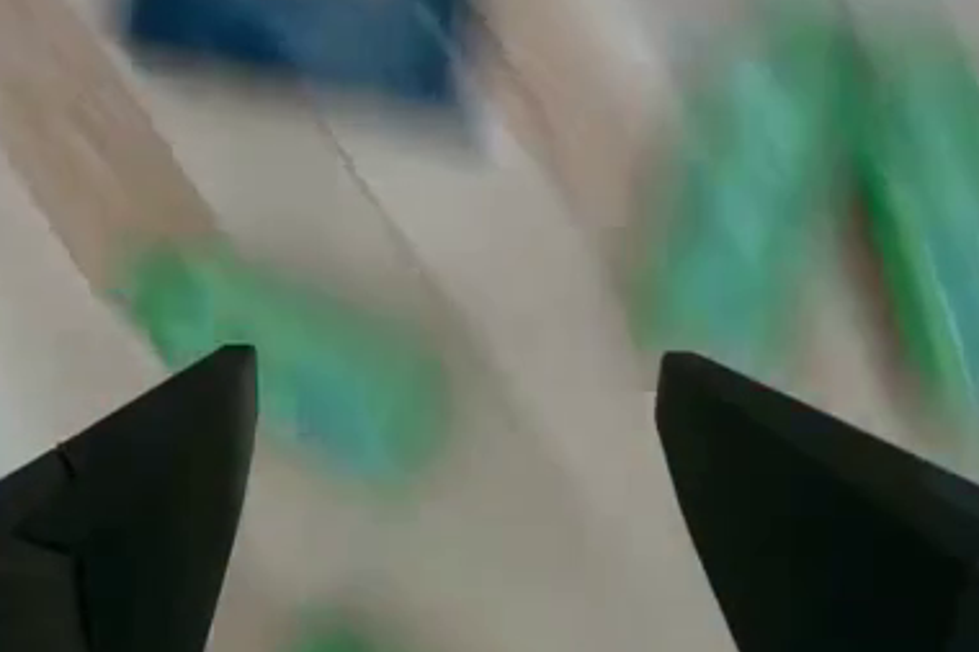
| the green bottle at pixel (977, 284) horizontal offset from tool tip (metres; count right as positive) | 0.131 |
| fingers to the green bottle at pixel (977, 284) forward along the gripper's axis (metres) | 0.084 |
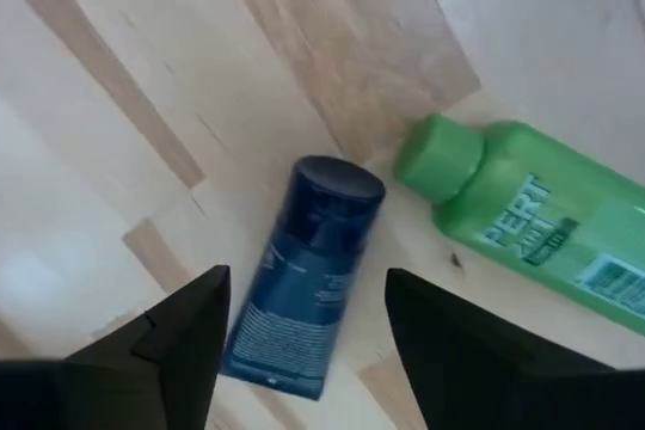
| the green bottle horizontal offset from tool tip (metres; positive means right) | 0.059 |
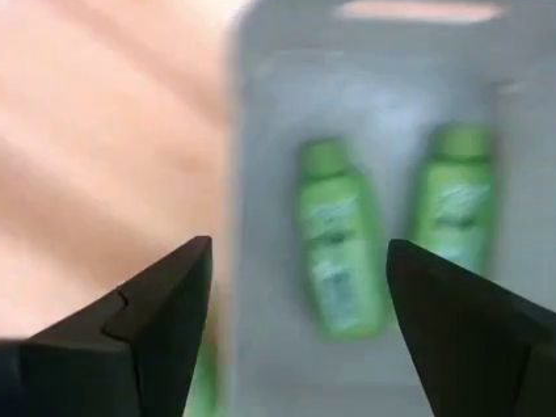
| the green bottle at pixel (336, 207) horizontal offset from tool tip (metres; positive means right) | 0.024 |
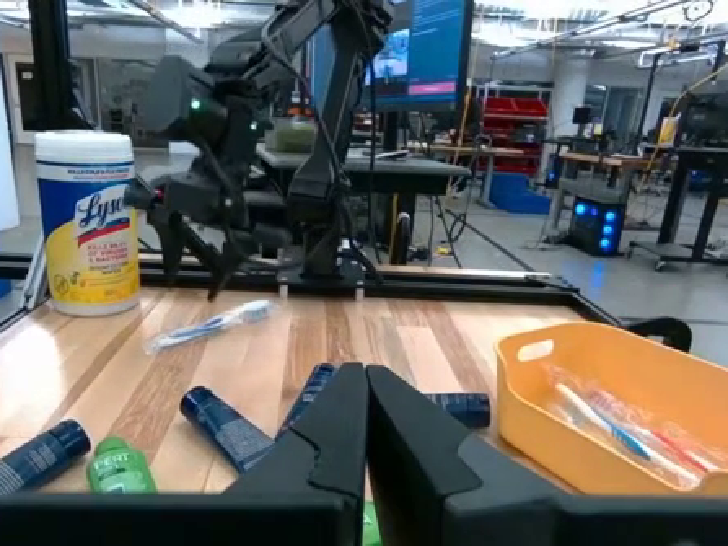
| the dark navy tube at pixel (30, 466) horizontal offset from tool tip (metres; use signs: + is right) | -0.200 |
